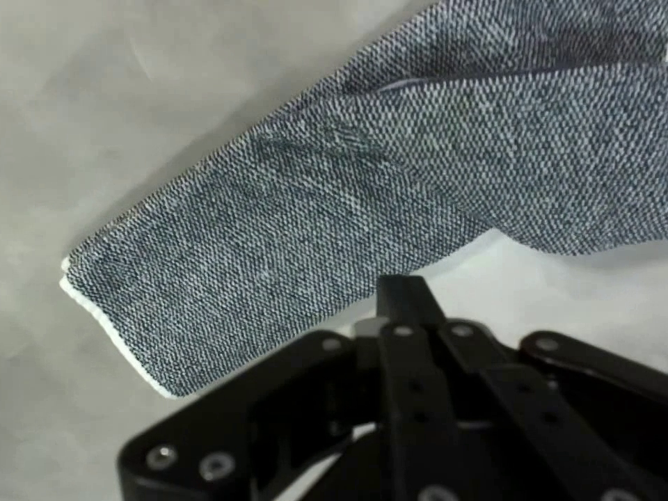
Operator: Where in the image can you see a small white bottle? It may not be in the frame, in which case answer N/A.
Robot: N/A
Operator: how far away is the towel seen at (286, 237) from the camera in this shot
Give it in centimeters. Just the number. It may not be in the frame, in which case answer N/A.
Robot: 32.5
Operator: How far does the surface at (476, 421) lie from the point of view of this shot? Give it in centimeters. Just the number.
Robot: 10.4
